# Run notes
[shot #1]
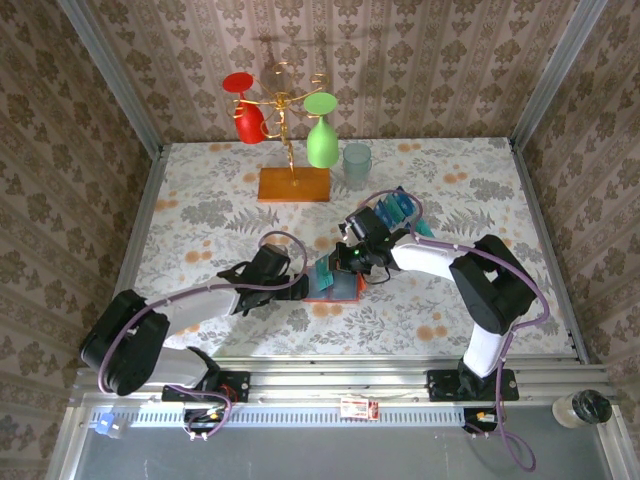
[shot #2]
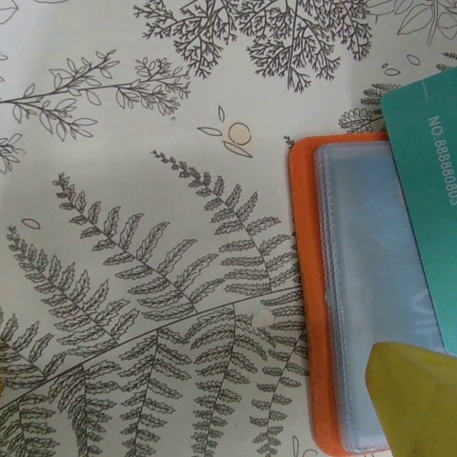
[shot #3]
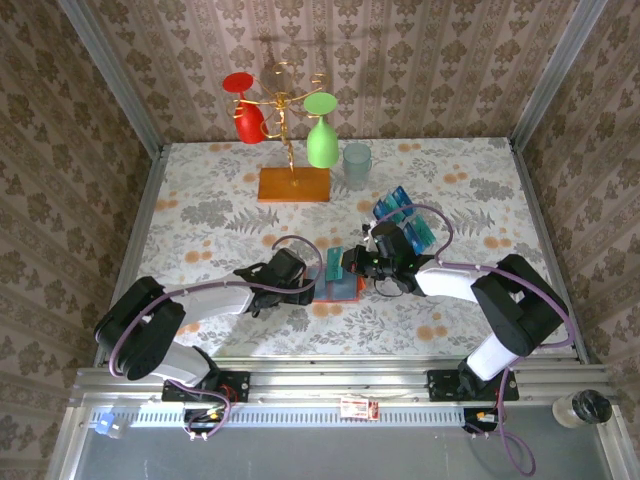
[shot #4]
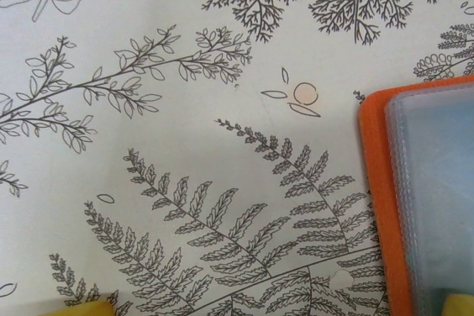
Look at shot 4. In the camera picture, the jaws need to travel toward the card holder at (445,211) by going up.
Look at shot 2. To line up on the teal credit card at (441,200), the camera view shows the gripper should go up.
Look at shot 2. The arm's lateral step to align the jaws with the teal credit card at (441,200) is 76 millimetres to the right.
